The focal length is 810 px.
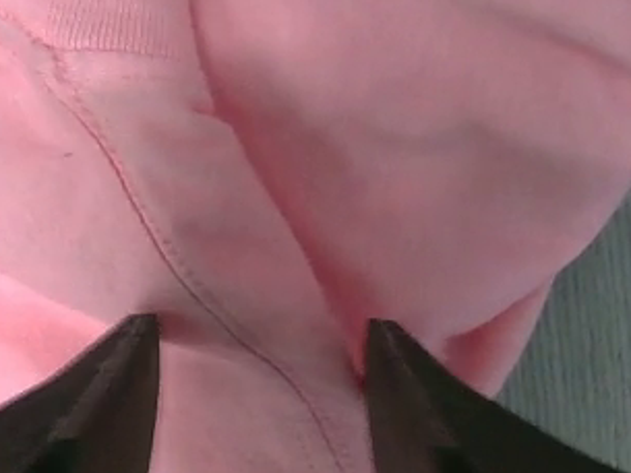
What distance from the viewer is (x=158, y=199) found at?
13.8cm

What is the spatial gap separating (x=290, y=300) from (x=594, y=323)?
81 millimetres

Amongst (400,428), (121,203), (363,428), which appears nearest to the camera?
(400,428)

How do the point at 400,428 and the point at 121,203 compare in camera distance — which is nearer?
the point at 400,428

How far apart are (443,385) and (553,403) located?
9.7cm

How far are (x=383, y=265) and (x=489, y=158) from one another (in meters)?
0.028

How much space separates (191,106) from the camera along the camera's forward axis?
0.449ft

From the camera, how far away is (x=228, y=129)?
0.456 ft

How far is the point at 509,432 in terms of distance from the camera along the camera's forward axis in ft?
0.305

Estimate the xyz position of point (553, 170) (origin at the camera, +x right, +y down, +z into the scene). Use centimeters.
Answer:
(4.3, -1.2, 14.9)

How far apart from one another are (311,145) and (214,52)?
0.024m

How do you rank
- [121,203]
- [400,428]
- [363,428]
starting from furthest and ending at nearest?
[363,428] > [121,203] > [400,428]

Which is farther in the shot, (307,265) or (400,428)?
(307,265)

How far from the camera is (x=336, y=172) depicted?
0.148 metres

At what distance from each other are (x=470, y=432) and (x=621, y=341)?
113mm

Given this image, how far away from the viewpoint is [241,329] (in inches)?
5.81

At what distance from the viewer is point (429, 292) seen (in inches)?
6.11

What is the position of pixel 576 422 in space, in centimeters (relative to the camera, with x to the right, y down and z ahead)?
(6.3, 4.5, 19.7)

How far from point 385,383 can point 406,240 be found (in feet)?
0.113

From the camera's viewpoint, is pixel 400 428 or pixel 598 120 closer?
pixel 400 428

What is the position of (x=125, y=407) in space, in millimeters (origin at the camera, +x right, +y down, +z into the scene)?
(-27, 24, 114)

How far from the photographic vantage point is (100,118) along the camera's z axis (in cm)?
13.4

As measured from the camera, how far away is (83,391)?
104mm
